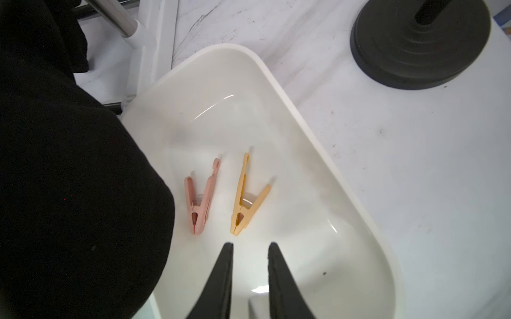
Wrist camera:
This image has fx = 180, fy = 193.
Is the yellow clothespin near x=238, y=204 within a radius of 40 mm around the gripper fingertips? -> no
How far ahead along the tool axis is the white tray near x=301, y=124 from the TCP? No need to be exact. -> Along where the gripper points, the separation between its tips and the white tray near x=301, y=124 is 62 mm.
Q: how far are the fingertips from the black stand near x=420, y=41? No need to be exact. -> The gap from the gripper tips to the black stand near x=420, y=41 is around 236 mm.
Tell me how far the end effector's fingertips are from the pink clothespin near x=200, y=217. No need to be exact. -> Measured at the fingertips, my distance to the pink clothespin near x=200, y=217 is 110 mm.
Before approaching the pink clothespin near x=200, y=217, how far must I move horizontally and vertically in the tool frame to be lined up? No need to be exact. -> The alignment correction needed for the pink clothespin near x=200, y=217 in the gripper's frame is 54 mm to the left and 55 mm down.
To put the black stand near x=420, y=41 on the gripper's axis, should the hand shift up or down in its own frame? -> In the gripper frame, the vertical direction toward the black stand near x=420, y=41 is up.
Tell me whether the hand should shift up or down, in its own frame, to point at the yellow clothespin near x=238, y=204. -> In the tool frame, the vertical direction toward the yellow clothespin near x=238, y=204 is down.
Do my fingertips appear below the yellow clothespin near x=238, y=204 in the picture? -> Yes.
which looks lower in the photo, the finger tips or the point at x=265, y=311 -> In the photo, the point at x=265, y=311 appears lower than the finger tips.
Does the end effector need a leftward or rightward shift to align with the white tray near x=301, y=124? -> With respect to the fingers, the white tray near x=301, y=124 is located on the right.
